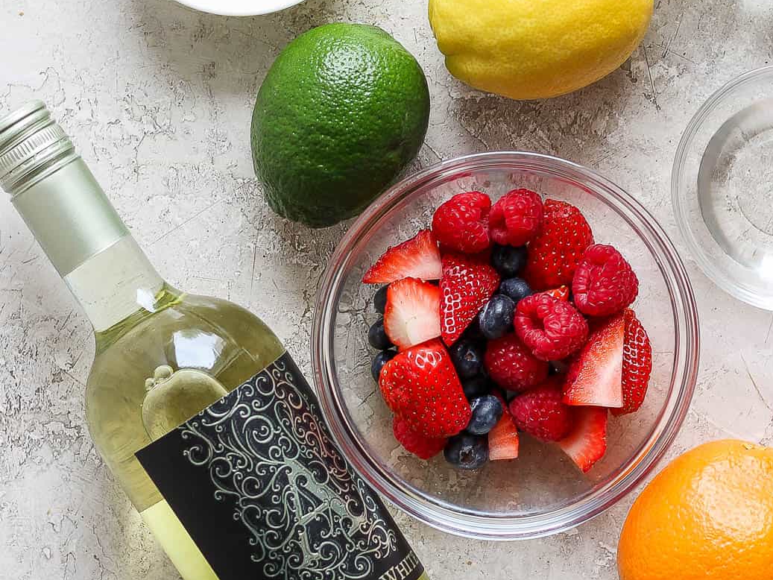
100 mm wide hole, the glass bowl of berries @ (505, 344) pass or not
Return a boolean.
false
